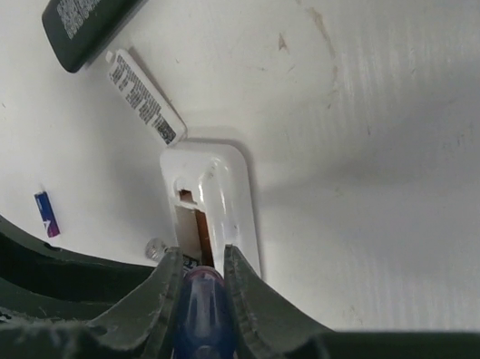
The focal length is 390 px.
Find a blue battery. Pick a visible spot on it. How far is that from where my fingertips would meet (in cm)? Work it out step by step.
Where the fingertips would meet: pixel (206, 253), depth ≈ 14.9 cm
Blue battery: pixel (41, 198), depth ≈ 36.3 cm
Forward = object depth − fingertip depth = 36.3 − 14.9 = 21.4 cm
Right of the fingertips ≈ -15.5 cm
Down from the fingertips ≈ -2.6 cm
Distance = √(forward² + right² + down²) = √(21.4² + (-15.5)² + (-2.6)²) = 26.6 cm
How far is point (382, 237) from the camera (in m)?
0.146
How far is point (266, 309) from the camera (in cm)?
8.6
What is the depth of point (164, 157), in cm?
20.2
